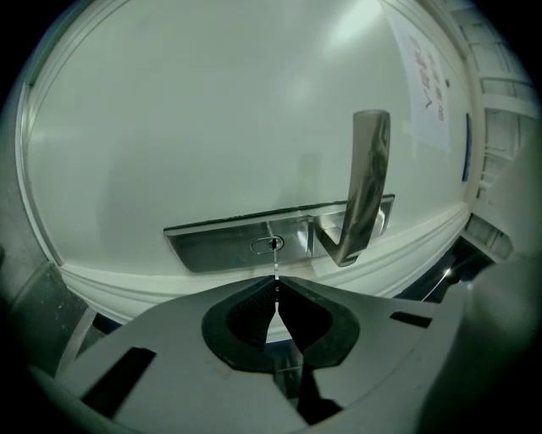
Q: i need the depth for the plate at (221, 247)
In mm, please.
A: 137
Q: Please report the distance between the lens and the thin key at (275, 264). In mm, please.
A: 155
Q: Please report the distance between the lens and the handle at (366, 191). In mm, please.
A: 74
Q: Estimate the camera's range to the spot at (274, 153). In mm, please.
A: 109
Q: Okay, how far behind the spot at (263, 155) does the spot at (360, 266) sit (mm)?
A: 51
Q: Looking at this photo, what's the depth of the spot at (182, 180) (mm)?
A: 106
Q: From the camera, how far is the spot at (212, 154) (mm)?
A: 102
